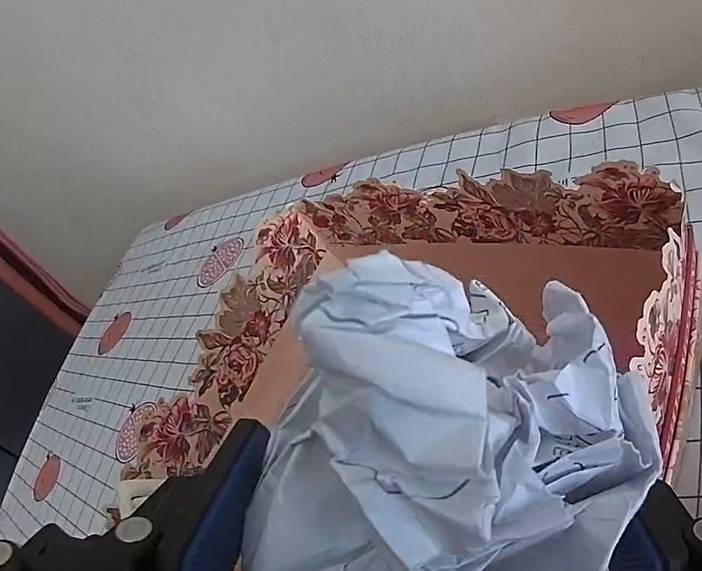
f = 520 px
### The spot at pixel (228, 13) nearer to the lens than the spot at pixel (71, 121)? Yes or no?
yes

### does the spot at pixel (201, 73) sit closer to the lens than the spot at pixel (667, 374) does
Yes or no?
no

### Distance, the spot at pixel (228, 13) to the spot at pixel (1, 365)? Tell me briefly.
127.0 cm or so.

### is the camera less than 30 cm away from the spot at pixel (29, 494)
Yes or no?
no

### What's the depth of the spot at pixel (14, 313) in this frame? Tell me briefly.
133.1 cm from the camera.

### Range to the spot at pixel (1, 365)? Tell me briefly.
About 124.9 cm from the camera.

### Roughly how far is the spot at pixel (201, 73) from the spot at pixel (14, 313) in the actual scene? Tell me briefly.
roughly 116.2 cm

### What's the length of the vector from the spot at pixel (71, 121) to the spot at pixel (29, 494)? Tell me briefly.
Estimated: 60.4 cm.

